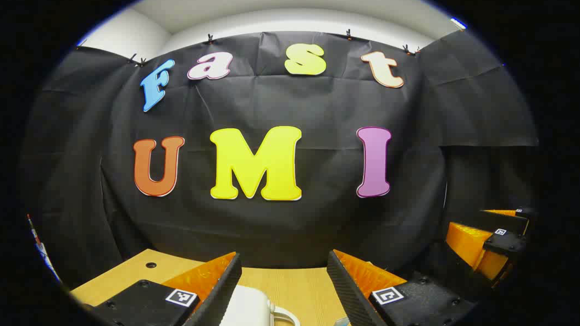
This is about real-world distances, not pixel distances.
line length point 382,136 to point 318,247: 55 centimeters
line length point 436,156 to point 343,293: 77 centimeters
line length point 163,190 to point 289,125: 57 centimeters
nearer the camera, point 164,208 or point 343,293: point 343,293
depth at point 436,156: 55 centimeters
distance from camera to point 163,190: 55 centimeters
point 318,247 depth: 57 centimeters
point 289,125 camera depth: 60 centimeters
